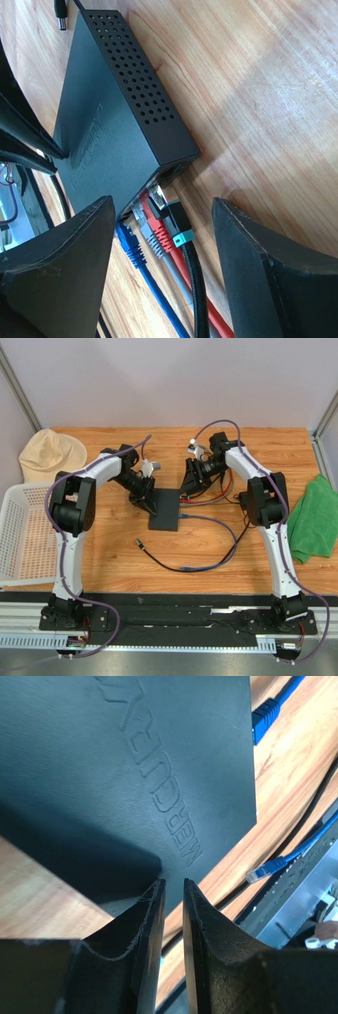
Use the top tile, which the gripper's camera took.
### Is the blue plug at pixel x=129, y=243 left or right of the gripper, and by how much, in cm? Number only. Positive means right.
-2.7

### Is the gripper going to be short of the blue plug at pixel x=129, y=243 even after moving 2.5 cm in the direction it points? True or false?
false

